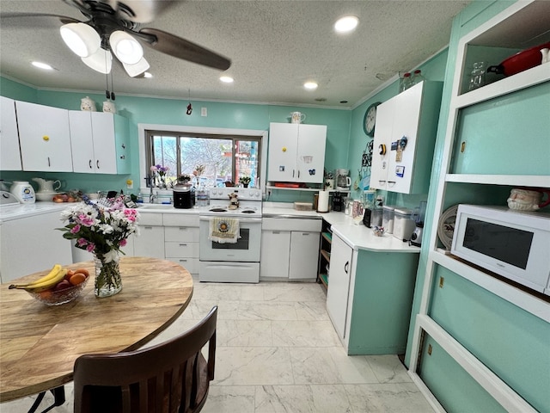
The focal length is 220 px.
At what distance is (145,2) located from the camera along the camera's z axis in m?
1.20

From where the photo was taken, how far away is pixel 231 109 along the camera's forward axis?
324cm

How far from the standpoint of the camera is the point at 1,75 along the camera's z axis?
259 cm

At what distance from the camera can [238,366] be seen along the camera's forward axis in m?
1.63

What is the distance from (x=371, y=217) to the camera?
224 centimetres

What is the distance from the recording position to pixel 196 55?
4.64 ft

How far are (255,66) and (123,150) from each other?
7.44 ft

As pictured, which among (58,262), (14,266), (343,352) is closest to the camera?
(343,352)

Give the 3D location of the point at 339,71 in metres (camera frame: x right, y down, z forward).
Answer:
(0.64, -1.33, 2.17)

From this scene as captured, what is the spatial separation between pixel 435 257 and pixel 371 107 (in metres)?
1.93

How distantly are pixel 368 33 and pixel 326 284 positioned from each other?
8.07ft

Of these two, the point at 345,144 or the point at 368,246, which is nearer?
the point at 368,246

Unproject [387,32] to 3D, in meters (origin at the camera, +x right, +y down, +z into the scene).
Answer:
(0.79, -1.22, 1.54)

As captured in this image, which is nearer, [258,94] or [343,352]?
[343,352]

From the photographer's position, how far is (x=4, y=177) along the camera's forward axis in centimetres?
279

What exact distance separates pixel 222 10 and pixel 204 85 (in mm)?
1407

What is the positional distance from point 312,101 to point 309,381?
314 centimetres

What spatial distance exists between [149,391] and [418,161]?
2.02 m

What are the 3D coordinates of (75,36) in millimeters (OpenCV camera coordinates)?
(-962, -817, 1058)

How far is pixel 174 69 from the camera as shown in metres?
2.27

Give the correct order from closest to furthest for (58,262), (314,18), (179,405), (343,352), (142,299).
(179,405)
(142,299)
(314,18)
(343,352)
(58,262)

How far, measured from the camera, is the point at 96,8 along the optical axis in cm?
111
